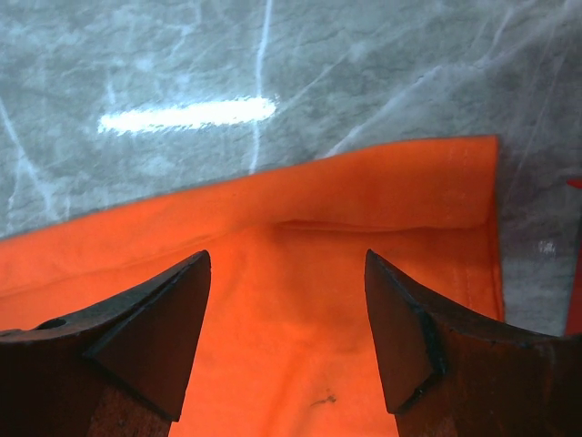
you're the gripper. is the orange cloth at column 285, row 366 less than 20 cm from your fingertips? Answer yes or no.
yes

